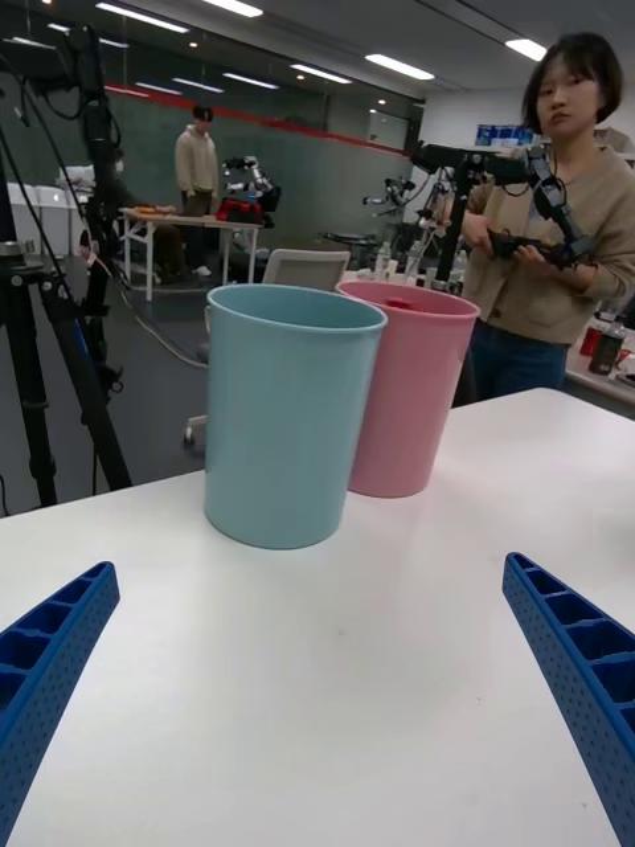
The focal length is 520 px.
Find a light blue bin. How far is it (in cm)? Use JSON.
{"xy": [283, 424], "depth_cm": 41.3}
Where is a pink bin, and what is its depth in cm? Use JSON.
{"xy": [404, 399], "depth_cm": 53.1}
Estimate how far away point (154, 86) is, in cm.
479.9
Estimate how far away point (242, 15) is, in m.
4.65
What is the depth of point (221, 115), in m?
5.09
